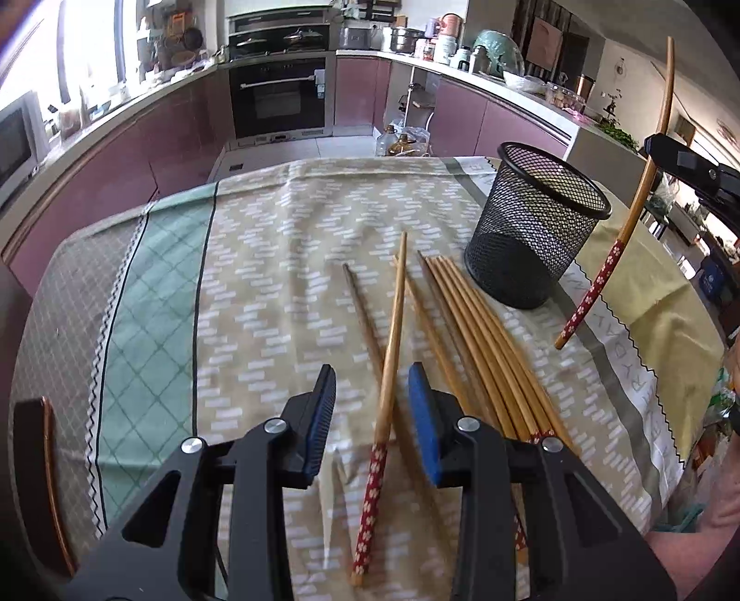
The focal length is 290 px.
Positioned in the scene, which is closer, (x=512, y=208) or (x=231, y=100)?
(x=512, y=208)

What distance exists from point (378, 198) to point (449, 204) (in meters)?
0.075

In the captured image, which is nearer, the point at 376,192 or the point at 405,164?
the point at 376,192

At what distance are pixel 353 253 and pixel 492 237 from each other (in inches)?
4.10

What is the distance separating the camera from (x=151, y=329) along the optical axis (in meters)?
0.157

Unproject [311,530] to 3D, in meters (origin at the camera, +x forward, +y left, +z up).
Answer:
(0.101, 0.029, -0.112)

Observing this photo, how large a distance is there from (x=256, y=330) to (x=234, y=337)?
1.6cm

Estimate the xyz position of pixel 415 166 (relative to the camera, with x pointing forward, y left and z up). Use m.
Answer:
(0.317, -0.053, 0.161)

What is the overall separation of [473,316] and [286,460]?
0.154m

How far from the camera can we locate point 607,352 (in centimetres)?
17.5

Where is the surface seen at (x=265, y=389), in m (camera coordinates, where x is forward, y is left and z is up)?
(0.146, 0.060, -0.051)

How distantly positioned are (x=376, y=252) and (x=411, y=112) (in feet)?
5.591

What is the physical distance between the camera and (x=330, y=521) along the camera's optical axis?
10.5 cm

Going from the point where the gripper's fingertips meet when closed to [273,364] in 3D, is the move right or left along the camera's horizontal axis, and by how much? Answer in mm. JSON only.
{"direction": "left", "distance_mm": 57}

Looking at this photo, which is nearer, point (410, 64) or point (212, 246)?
point (212, 246)

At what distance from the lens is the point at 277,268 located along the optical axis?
0.201m

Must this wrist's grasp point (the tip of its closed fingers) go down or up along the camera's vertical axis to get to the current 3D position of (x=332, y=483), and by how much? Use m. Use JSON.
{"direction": "down", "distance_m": 0.056}

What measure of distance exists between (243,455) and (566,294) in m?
0.262

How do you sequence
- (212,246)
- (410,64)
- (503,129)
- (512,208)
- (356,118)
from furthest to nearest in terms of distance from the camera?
(356,118)
(410,64)
(503,129)
(212,246)
(512,208)

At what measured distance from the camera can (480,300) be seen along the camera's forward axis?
0.642 ft

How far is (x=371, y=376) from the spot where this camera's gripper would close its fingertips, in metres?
0.029

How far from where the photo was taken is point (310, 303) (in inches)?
7.26

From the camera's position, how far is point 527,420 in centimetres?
13.9

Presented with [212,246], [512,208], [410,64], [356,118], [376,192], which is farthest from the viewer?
[356,118]

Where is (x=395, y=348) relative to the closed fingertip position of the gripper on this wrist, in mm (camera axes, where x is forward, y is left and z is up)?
(37, -14, 5)

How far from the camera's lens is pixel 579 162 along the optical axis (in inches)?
22.16

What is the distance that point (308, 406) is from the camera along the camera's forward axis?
0.090 m
